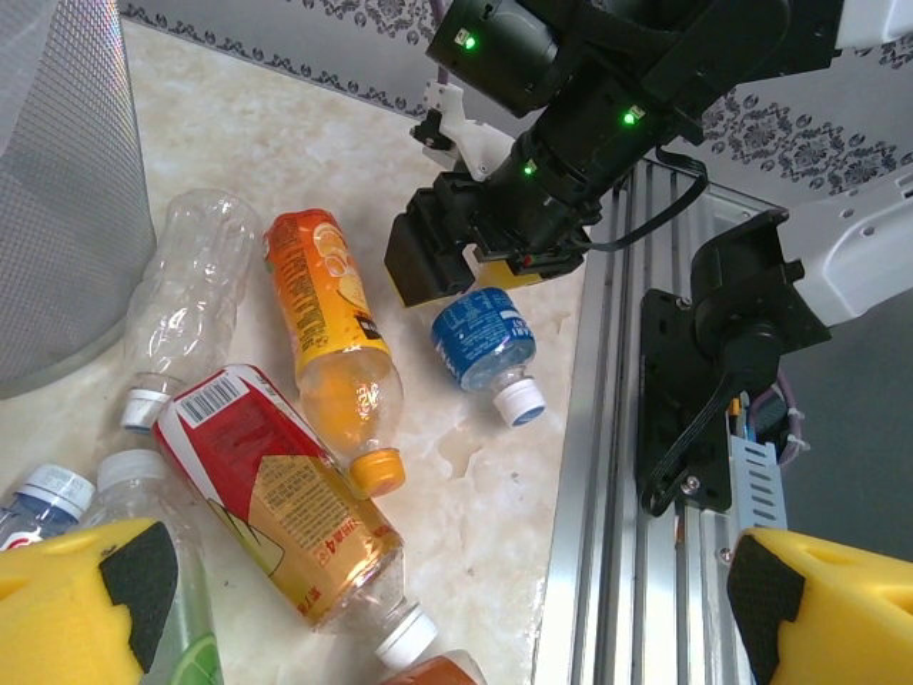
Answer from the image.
With respect to the fingertips, the blue bottle at column 484, row 341 shows up on the right side of the frame.
The side of the image the rail at column 599, row 473 must move toward to reach the orange bottle at column 321, row 321 is the left.
Sliding the rail at column 599, row 473 over to the blue bottle at column 484, row 341 would move it in the image in this vertical direction: up.
For the orange bottle at column 321, row 321 versus the rail at column 599, row 473 in the camera frame, the vertical direction is up.
